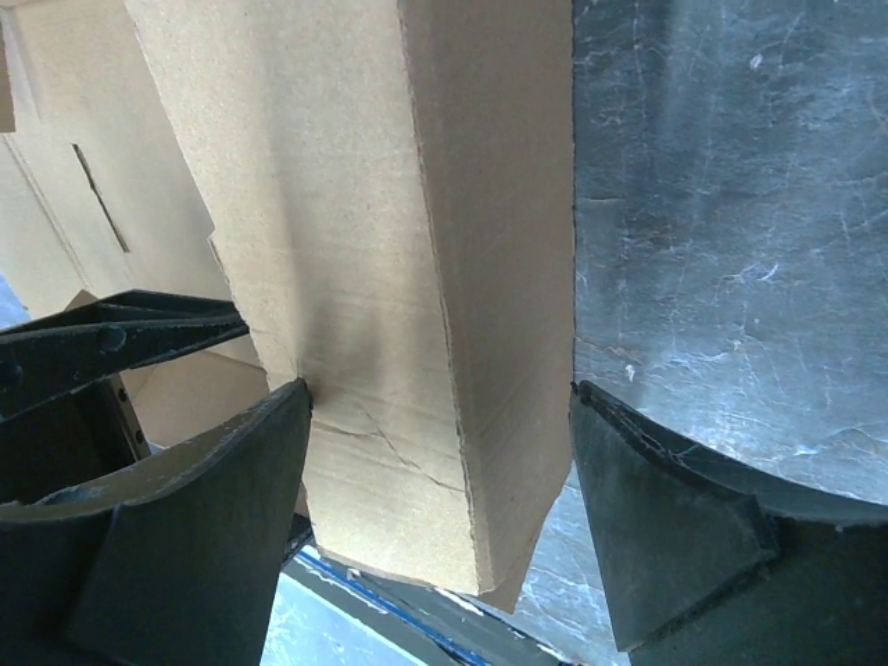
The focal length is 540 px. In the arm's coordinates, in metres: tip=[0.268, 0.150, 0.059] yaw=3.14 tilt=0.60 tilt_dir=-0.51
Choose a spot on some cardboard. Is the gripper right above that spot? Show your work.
Cardboard: pixel (371, 156)
Spot straight below the gripper: (437, 395)
Gap right in the image ≈ -0.003 m
Gap up in the image ≈ 0.070 m
Image right, in the arm's axes = (cos(yaw), sin(yaw)) = (cos(3.14), sin(3.14)) = (-1.000, 0.002)
Image up, in the arm's axes = (-sin(yaw), cos(yaw)) = (-0.002, -1.000)
Move = gap right × image right + gap up × image up = -0.003 × (-1.000, 0.002) + 0.070 × (-0.002, -1.000) = (0.003, -0.070) m
New position = tip + move = (0.268, 0.150) + (0.003, -0.070) = (0.271, 0.080) m
Length of the move = √(0.003² + (-0.070)²) = 0.070 m
Lined up (within 0.02 m)? 0.070 ≥ 0.02, so no
